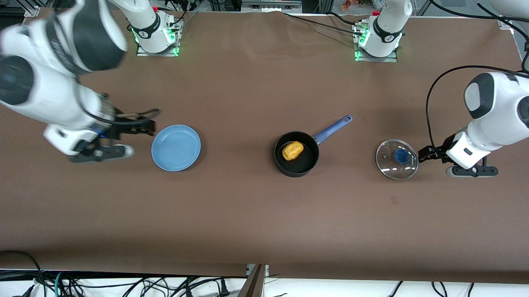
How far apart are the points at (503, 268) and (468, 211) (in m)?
0.214
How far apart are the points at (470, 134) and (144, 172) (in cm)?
108.2
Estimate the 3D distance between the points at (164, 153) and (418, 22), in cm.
133.8
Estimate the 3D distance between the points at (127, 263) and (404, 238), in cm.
101.2
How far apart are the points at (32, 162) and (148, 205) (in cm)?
52.4
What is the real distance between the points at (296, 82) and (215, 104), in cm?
37.1
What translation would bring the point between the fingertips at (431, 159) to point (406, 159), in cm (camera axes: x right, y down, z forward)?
0.0, 0.5, 15.8
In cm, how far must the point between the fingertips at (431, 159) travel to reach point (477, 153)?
22.3
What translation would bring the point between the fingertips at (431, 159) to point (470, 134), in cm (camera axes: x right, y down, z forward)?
-4.1, -7.1, -22.0
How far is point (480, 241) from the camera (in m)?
0.991
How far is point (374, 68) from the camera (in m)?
1.229
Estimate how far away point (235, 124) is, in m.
1.144
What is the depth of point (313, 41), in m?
1.266
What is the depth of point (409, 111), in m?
1.159
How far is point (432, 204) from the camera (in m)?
1.036
